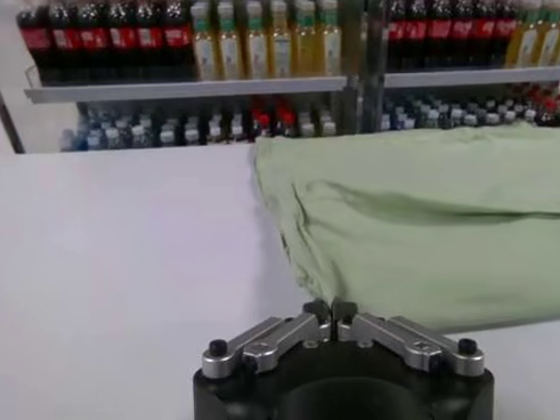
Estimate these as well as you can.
the shirt at x=478, y=218 or the point at x=123, y=108 nearer camera ... The shirt at x=478, y=218.
3D distance between the point at x=124, y=187 and the shirt at x=478, y=218 ... 0.330 meters.
closer to viewer the point at x=65, y=282 vs the point at x=558, y=123 ... The point at x=65, y=282.
est. distance the point at x=94, y=332 to the point at x=123, y=108 ... 1.273 meters.
